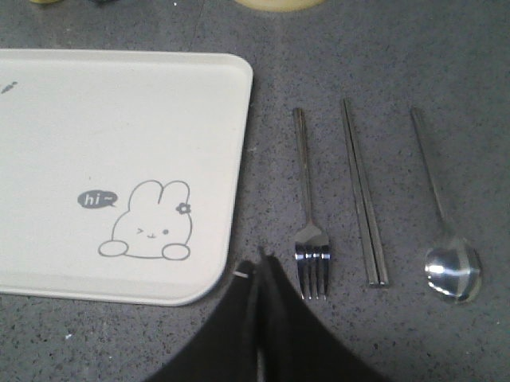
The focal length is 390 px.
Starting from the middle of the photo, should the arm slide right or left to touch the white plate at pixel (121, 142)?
left

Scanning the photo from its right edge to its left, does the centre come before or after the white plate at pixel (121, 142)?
before

